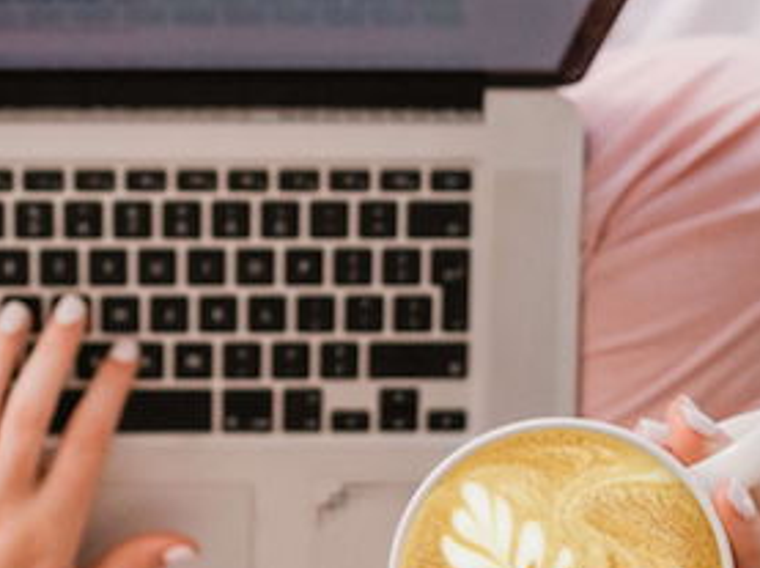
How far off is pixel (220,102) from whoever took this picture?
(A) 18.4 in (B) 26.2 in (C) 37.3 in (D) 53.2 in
B
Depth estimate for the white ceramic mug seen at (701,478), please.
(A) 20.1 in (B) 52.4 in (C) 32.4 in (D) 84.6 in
A
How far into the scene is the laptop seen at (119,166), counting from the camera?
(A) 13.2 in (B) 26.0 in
B
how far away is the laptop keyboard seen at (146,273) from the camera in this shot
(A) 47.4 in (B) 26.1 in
B
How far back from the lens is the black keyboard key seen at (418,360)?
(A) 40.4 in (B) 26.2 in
B
